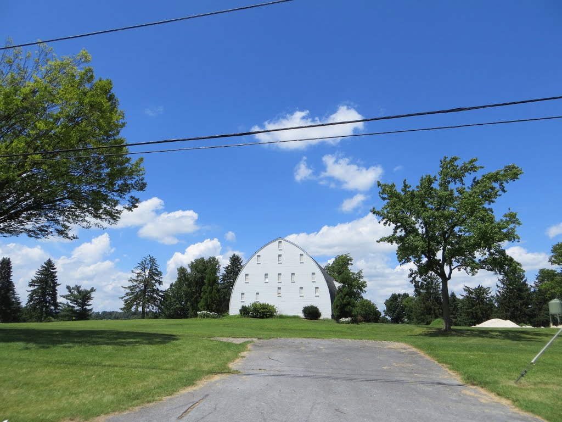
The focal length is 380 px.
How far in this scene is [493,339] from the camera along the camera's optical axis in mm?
24594

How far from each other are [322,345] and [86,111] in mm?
15664

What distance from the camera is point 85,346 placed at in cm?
1423

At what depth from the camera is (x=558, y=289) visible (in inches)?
1859

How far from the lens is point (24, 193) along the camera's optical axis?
1769cm

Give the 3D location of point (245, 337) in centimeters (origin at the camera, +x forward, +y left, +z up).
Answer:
(2180, 205, -723)

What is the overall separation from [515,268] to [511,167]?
287 inches

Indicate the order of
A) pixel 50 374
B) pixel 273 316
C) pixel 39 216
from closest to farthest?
pixel 50 374, pixel 39 216, pixel 273 316

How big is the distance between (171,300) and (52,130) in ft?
208

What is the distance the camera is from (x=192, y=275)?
7862 centimetres

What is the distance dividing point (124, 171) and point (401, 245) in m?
19.2

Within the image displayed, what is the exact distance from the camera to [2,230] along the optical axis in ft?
65.3

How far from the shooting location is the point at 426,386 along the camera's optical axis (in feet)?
32.5

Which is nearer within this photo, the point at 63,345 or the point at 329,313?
the point at 63,345

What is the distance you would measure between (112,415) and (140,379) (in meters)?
2.82

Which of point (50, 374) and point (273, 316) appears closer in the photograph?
point (50, 374)

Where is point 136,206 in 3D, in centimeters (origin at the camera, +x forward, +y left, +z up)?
(2158, 818, 23)

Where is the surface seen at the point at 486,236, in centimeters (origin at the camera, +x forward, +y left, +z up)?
(2527, -1361, -169)

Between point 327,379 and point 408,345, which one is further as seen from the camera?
point 408,345

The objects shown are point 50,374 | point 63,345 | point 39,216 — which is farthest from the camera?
point 39,216

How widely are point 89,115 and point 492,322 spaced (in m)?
59.8

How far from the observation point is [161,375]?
10438mm

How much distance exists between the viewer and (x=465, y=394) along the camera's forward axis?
912cm
